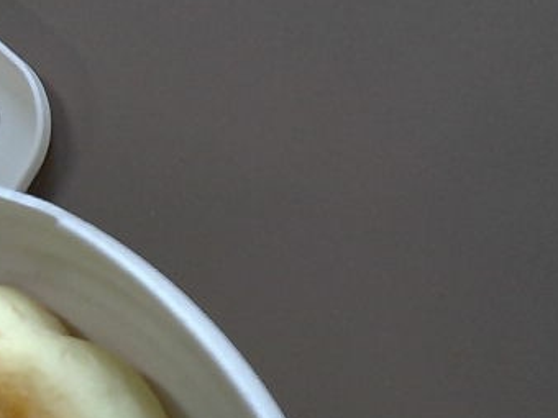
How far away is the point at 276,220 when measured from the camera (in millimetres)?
309

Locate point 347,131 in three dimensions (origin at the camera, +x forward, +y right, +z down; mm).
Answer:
(299, 27, -30)

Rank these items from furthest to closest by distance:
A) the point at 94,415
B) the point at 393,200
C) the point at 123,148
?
the point at 123,148 > the point at 393,200 > the point at 94,415

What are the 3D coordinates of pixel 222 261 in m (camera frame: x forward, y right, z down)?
(0.318, -0.024, 0.022)

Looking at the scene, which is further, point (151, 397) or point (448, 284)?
point (448, 284)

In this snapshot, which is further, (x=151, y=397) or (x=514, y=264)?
(x=514, y=264)

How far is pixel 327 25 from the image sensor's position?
0.996ft

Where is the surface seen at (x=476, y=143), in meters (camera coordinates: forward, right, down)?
(0.280, 0.073, -0.024)

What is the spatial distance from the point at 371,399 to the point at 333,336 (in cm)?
2.8

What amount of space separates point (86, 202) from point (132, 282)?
0.188 meters

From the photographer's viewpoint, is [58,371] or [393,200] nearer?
[58,371]

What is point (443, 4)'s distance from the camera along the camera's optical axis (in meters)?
0.286

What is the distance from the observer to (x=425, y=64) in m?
0.288

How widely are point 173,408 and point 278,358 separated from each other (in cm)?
13.8

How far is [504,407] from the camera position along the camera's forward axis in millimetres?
273

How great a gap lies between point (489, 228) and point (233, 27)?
0.133 meters

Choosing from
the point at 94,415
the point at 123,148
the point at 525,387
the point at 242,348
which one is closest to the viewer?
the point at 94,415

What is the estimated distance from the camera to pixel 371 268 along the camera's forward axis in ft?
0.963

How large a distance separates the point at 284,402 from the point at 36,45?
199 millimetres

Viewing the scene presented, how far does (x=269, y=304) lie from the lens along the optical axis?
12.17 inches

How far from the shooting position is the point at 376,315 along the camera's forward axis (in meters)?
0.292

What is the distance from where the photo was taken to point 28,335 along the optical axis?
0.555 ft

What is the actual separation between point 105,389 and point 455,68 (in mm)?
182
